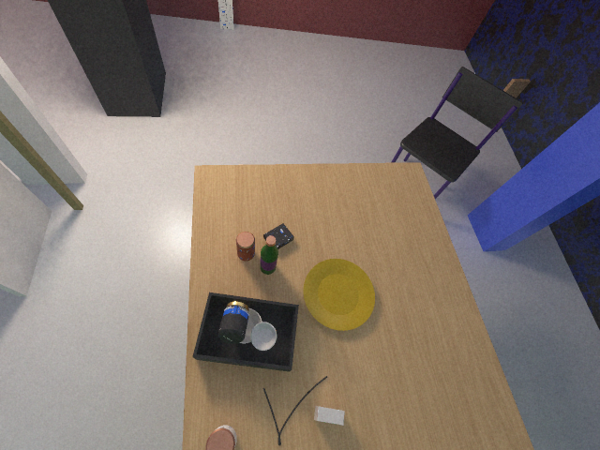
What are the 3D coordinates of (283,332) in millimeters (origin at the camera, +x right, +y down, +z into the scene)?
(-56, 368, 1059)

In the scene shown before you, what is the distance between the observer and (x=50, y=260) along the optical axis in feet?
6.068

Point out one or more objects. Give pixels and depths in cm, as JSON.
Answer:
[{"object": "block", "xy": [329, 415], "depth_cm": 91.4}, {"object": "bottle", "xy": [269, 256], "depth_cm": 102.3}, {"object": "plate", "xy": [338, 294], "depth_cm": 114.9}]

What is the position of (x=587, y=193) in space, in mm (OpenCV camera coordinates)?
(1533, -168, 1651)

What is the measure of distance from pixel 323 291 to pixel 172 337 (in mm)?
1067

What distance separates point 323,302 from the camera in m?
1.128

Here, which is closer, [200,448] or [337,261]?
[200,448]

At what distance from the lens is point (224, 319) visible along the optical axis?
3.068ft

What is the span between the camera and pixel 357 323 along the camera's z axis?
109.0cm

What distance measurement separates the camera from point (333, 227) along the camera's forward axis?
1292 mm

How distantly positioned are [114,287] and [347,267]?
4.706ft

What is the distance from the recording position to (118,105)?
236.5 centimetres

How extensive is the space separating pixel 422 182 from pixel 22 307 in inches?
87.79

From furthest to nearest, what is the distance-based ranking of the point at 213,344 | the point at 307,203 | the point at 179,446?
the point at 179,446 → the point at 307,203 → the point at 213,344

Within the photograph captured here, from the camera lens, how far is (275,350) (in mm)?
1028

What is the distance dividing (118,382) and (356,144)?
2.323 metres

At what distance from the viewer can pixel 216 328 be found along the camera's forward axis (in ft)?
3.400

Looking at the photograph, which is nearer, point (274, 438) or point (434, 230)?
point (274, 438)
